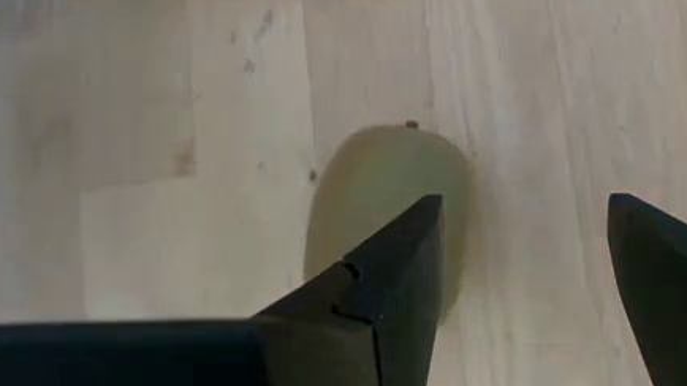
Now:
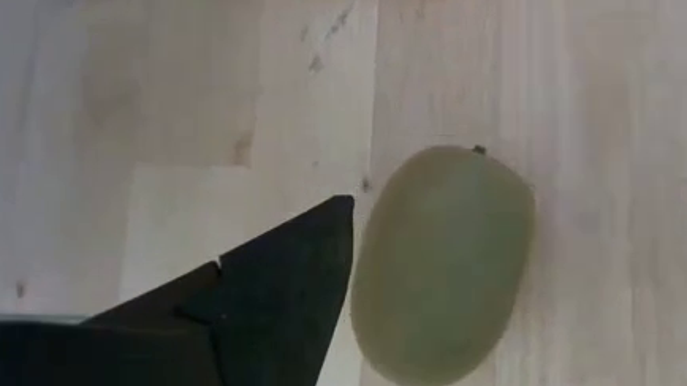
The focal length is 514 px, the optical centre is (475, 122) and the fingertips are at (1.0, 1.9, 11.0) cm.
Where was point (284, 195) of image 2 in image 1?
[235, 199]
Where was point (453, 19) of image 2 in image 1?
[376, 4]
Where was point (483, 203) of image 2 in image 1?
[420, 175]
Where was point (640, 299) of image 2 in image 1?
[591, 250]
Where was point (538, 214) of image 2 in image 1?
[481, 181]
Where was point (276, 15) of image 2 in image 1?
[201, 23]
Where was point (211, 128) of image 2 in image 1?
[151, 145]
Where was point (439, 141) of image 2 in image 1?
[372, 122]
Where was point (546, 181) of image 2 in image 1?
[486, 148]
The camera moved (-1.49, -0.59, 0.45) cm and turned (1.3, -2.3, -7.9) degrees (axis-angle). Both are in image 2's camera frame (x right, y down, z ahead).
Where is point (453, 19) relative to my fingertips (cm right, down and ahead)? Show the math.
In image 1: (376, 4)
Lens distortion: small
Corrected for the turn = (376, 4) rotated by (-1.3, 2.3, 7.9) degrees = (414, 6)
Disparity in x = 414 - 453 = -39 px
Pixels from centre = 414 - 475 = -61 px
Depth = (focal length × move right - pixels from centre × move ahead) / disparity = (514 × (-1.49) - (-61) × 0.45) / (-39) = (-765.86 - (-27.45)) / (-39) = -738.41 / (-39) = 18.9 cm
Right of the camera = (x - centre x) × depth / focal length = (453 - 475) × 18.9 / 514 = -0.8 cm
Down from the camera = (y - centre y) × depth / focal length = (19 - 122) × 18.9 / 514 = -3.8 cm
Offset = (right, down, depth) - fingertips = (-0.8, -3.8, 18.9) - (1.0, 1.9, 11.0) = (-1.8, -5.7, 7.9) cm
Between the fingers? no
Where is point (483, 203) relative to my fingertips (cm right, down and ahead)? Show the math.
In image 1: (420, 175)
Lens distortion: small
Corrected for the turn = (420, 175) rotated by (-1.3, 2.3, 7.9) degrees = (433, 180)
Disparity in x = 433 - 483 = -50 px
Pixels from centre = 433 - 475 = -42 px
Depth = (focal length × move right - pixels from centre × move ahead) / disparity = (514 × (-1.49) - (-42) × 0.45) / (-50) = (-765.86 - (-18.9)) / (-50) = -746.96 / (-50) = 14.9 cm
Right of the camera = (x - centre x) × depth / focal length = (483 - 475) × 14.9 / 514 = 0.2 cm
Down from the camera = (y - centre y) × depth / focal length = (203 - 122) × 14.9 / 514 = 2.3 cm
Offset = (right, down, depth) - fingertips = (0.2, 2.3, 14.9) - (1.0, 1.9, 11.0) = (-0.8, 0.4, 3.9) cm
Between the fingers? no
